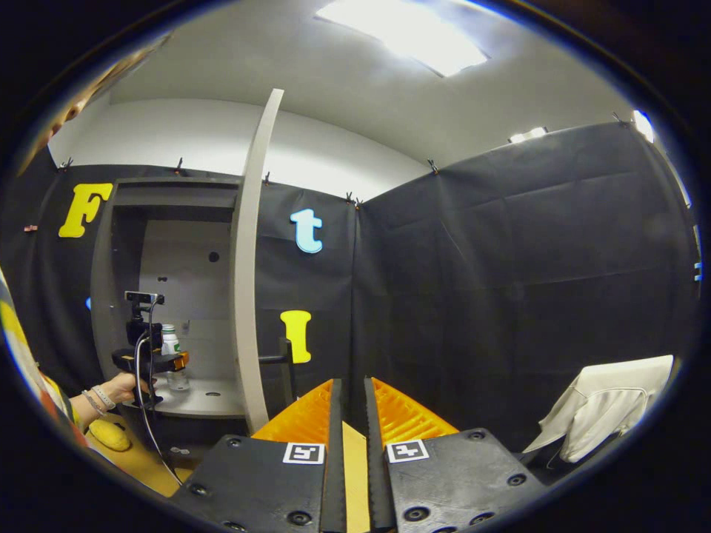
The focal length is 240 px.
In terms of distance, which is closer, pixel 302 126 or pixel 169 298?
pixel 169 298

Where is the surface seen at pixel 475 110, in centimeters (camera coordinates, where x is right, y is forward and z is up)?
(106.2, 144.3, 155.0)

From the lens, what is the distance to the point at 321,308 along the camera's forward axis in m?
1.044

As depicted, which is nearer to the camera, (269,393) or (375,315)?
(269,393)

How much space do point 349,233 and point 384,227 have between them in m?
0.192

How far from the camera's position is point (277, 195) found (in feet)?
3.422

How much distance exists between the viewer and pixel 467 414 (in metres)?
0.602

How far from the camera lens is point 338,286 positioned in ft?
3.658

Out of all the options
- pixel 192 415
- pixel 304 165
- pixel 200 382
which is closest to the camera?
pixel 192 415

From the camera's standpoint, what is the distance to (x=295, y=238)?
1.046m

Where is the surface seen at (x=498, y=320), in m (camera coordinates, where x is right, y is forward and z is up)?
(0.447, 0.625, -0.185)

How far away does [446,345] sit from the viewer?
2.465ft

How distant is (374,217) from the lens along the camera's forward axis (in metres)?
1.209

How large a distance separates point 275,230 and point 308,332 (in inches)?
20.78

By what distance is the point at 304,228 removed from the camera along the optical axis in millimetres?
1082

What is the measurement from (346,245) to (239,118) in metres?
1.329

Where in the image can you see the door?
(249, 283)

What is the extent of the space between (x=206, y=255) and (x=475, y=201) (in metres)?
0.928
